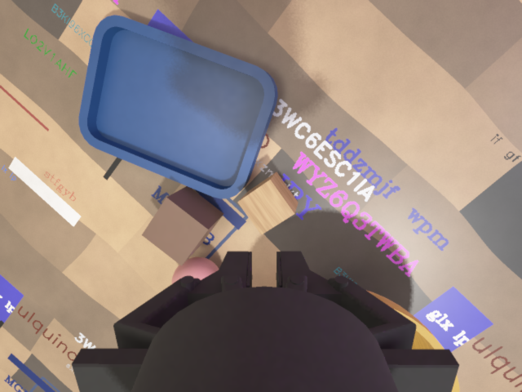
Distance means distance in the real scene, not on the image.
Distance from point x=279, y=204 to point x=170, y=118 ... 109 millimetres
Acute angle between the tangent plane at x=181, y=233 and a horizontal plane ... 0 deg
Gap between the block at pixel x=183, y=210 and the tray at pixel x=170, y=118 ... 5 millimetres
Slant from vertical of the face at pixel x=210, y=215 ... 0 deg
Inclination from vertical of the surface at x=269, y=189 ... 90 deg
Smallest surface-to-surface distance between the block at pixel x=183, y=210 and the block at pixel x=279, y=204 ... 27 millimetres
